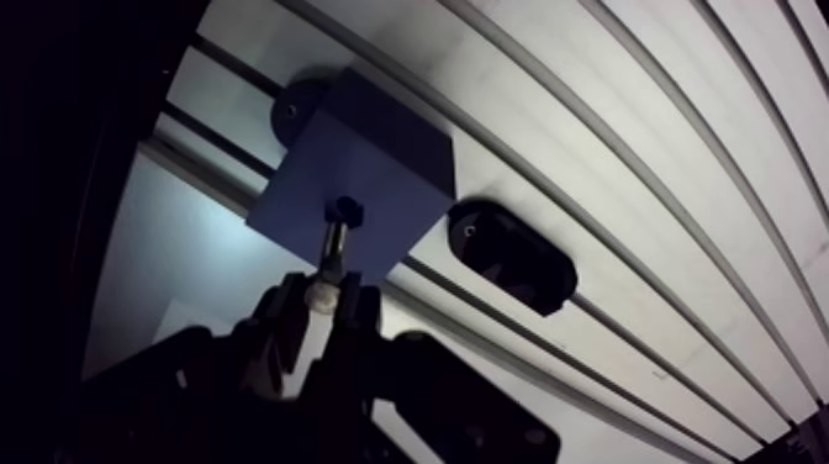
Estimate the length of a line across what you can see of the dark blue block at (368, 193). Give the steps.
True span ≈ 7.3 cm
Edge pixels: (293, 143), (426, 231)
Span in the image = sqrt((426 - 293)^2 + (231 - 143)^2) = 159 px
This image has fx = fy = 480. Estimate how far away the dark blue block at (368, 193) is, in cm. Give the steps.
Depth = focal length * true span / span in the image = 480 * 7.3 / 159 = 22.0 cm
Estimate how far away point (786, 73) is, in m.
0.218
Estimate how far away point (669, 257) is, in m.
0.307
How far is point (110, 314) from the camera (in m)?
0.360
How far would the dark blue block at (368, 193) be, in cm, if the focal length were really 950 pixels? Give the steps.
Depth = focal length * true span / span in the image = 950 * 7.3 / 159 = 43.6 cm
